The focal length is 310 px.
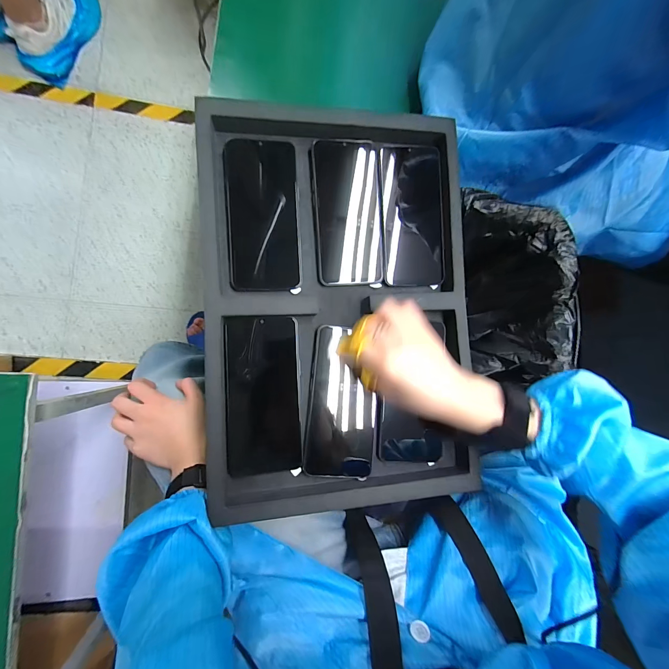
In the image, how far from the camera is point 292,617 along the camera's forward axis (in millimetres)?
339

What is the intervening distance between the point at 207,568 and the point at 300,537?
16.1cm

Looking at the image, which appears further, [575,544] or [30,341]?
[30,341]

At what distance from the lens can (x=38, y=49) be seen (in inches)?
31.29

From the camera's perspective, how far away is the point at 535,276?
1.563 feet

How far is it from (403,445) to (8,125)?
1297 millimetres

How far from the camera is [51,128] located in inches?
33.38

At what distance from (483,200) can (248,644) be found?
60.4 centimetres

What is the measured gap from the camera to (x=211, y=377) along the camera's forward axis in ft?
1.003

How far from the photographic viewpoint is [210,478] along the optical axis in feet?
0.987

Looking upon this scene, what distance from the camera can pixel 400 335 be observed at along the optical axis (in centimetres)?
30.4

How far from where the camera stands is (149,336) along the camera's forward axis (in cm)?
86.0

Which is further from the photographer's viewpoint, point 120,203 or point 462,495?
point 120,203

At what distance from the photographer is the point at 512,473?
0.422 m

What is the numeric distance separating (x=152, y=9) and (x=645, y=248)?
139.7 centimetres

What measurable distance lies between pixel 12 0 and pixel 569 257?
4.167 ft

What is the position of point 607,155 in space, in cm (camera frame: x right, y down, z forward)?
(35.7, -23.5, 41.0)

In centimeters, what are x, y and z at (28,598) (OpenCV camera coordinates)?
(-63.1, 54.5, 64.6)

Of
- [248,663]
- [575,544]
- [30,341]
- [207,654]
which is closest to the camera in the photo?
[207,654]

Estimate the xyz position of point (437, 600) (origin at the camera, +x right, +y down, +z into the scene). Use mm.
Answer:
(111, 287, 338)

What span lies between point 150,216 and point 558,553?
1128 millimetres

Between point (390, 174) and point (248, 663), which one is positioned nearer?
point (248, 663)

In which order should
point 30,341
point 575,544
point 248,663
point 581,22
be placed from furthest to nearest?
point 30,341 > point 575,544 > point 248,663 > point 581,22
